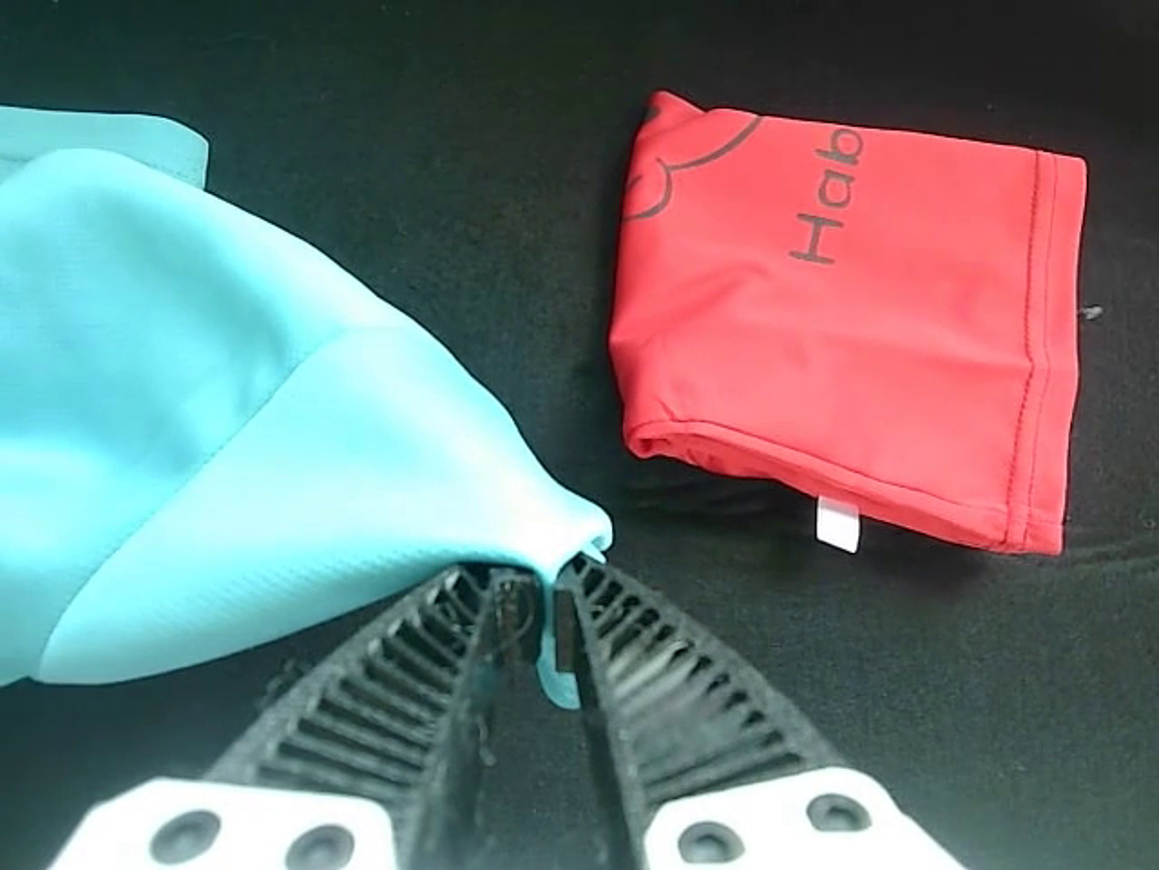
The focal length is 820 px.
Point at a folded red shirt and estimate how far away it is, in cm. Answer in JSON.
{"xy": [852, 327], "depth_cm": 26.5}
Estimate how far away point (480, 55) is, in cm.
29.7
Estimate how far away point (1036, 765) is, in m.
0.273
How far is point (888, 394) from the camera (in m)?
0.258
